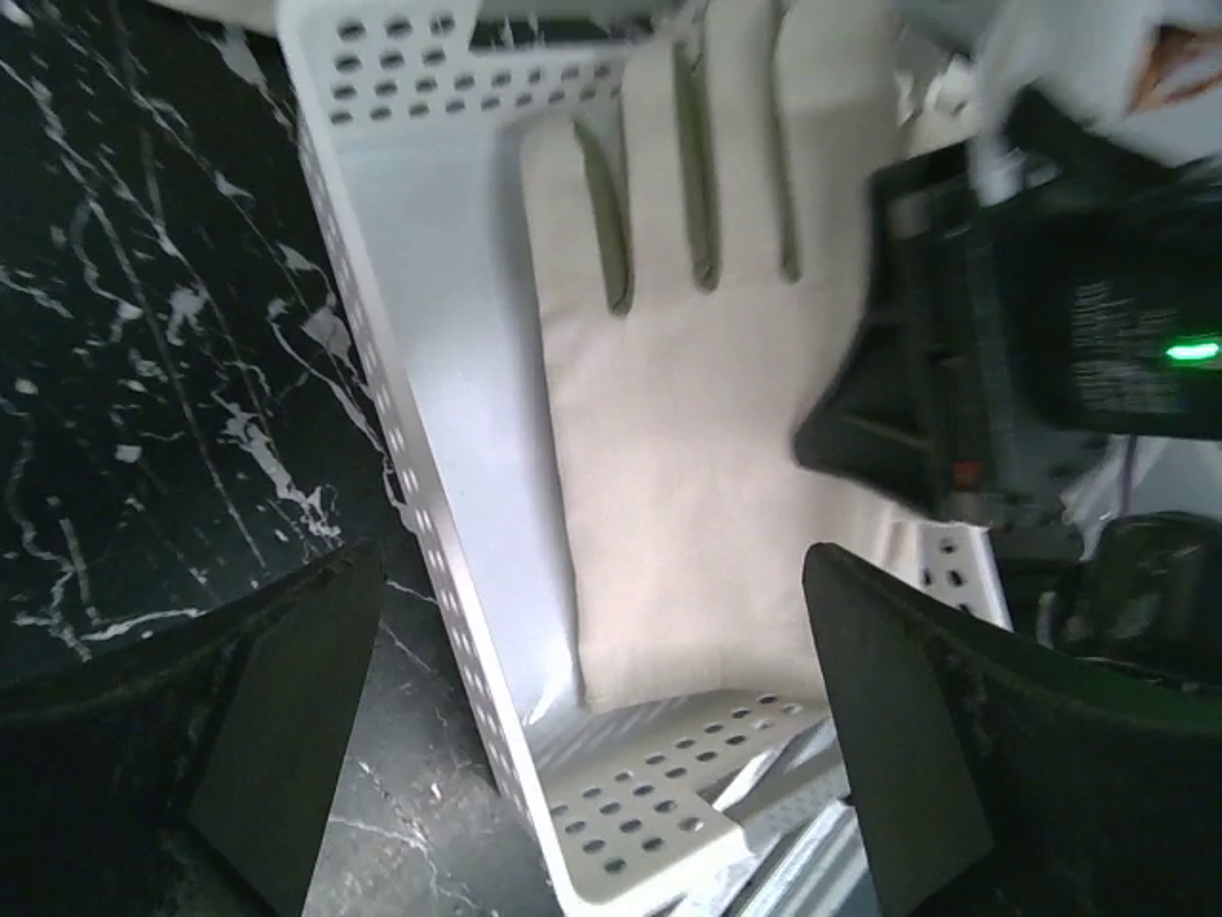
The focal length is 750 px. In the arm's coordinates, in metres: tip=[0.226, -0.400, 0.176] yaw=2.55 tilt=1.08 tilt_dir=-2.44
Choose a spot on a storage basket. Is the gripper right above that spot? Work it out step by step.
Storage basket: at (411, 115)
Going straight down, the gripper lands at: (425, 564)
Error right in the image ≈ -0.016 m
Error up in the image ≈ 0.164 m
Image right, in the arm's axes = (cos(yaw), sin(yaw)) = (cos(2.55), sin(2.55)) = (-0.830, 0.558)
Image up, in the arm's axes = (-sin(yaw), cos(yaw)) = (-0.558, -0.830)
Move = error right × image right + error up × image up = -0.016 × (-0.830, 0.558) + 0.164 × (-0.558, -0.830) = (-0.078, -0.145) m
Goal = tip + move = (0.226, -0.400) + (-0.078, -0.145) = (0.148, -0.545) m
Distance to move = √((-0.078)² + (-0.145)²) = 0.165 m
Lined up (within 0.02 m)? 0.165 ≥ 0.02, so no
